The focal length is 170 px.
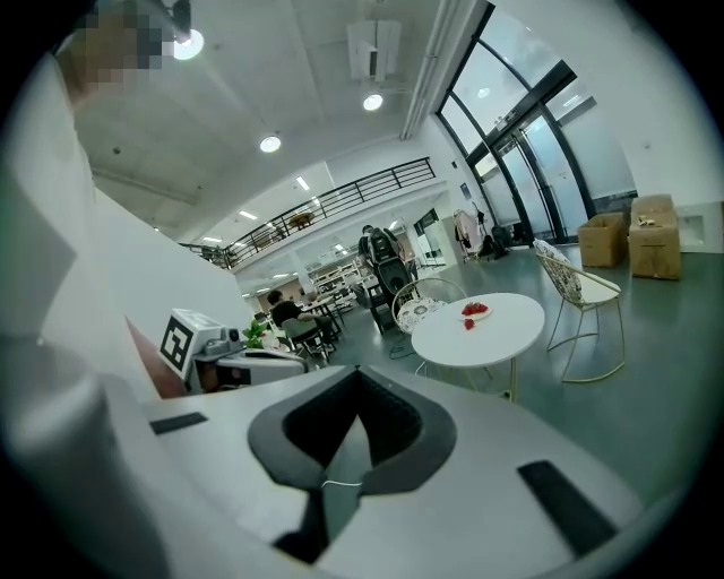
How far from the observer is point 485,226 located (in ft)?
12.407

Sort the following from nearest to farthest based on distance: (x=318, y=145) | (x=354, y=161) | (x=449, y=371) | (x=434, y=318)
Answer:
(x=434, y=318) → (x=449, y=371) → (x=318, y=145) → (x=354, y=161)

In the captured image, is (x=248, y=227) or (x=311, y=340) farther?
(x=248, y=227)

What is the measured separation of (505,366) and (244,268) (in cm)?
651.1

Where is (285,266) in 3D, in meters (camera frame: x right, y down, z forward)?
(-2.447, -0.631, 5.249)

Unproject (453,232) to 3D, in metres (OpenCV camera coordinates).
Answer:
(2.892, -1.687, 4.895)

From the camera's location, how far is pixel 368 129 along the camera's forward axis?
422.7 cm

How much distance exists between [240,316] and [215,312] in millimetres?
709

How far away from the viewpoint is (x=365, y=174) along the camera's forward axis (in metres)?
4.903

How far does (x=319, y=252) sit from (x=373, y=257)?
136.56 inches

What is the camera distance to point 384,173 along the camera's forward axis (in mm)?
4897

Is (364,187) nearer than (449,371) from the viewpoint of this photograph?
No

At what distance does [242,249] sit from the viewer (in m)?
5.207

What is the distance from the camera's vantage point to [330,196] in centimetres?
504.5

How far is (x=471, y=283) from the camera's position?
3098mm

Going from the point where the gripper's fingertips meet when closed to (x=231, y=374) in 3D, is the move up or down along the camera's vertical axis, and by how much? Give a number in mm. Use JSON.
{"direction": "down", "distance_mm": 56}

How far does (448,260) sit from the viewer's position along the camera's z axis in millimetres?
5137

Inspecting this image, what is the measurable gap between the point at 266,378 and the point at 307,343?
2.700 meters

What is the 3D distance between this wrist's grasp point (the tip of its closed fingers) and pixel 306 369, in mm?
121

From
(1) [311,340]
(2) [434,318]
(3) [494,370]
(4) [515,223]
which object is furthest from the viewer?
(4) [515,223]

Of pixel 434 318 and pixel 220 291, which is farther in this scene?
pixel 220 291

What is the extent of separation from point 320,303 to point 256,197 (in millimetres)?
4518

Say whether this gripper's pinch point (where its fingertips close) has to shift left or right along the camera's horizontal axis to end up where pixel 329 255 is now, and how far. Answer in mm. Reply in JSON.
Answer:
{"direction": "left", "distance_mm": 967}

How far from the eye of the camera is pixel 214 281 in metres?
2.735

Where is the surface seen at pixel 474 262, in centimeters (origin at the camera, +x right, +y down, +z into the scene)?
(312.2, -63.2, 420.1)

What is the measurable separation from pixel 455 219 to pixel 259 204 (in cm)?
626.1

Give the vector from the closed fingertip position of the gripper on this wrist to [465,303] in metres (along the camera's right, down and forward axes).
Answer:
(0.503, 0.032, 0.633)
